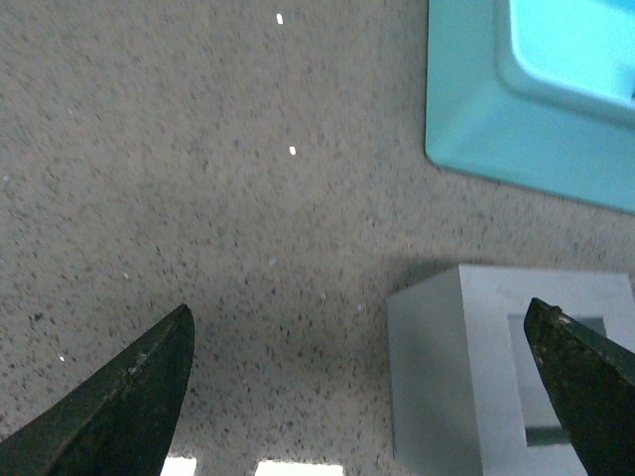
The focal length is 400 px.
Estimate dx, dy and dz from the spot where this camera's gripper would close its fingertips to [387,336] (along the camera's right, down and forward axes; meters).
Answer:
(0.031, 0.035, 0.128)

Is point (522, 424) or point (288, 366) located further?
point (288, 366)

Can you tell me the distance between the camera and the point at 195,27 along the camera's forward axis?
26.8 centimetres

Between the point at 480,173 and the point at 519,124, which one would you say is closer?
the point at 519,124

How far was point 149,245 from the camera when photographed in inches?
8.45

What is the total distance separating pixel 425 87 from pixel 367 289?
0.166 m

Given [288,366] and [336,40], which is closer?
[288,366]

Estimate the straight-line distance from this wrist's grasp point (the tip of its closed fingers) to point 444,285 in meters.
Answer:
0.083

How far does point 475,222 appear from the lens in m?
0.269

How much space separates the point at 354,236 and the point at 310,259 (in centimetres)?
3.3

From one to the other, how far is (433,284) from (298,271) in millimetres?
80

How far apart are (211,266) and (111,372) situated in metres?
0.147

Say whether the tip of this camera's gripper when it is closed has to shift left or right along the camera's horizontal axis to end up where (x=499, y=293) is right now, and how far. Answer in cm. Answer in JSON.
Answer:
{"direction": "right", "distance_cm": 6.5}

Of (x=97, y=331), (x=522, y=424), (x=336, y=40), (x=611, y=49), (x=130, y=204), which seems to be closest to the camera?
(x=522, y=424)

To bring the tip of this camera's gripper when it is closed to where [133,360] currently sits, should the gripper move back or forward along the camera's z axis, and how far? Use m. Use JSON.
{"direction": "back", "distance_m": 0.025}

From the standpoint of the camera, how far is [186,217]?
22.4cm

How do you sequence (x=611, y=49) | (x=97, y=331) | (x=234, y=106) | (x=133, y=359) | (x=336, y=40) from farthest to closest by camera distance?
(x=611, y=49), (x=336, y=40), (x=234, y=106), (x=97, y=331), (x=133, y=359)

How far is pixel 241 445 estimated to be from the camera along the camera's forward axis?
19.4 centimetres

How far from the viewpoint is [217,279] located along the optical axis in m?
0.217

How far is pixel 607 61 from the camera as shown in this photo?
35.9cm

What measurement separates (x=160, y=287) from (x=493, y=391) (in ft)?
0.540

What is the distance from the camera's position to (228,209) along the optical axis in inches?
9.11

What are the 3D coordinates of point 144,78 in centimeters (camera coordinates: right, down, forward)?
(-10.8, -10.4, 24.7)

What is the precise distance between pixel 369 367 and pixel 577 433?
14.2cm

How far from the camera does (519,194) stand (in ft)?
0.937

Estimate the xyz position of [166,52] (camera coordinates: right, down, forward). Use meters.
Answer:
(-0.098, -0.125, 0.257)

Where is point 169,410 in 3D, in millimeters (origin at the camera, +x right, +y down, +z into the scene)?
(-33, 37, 87)
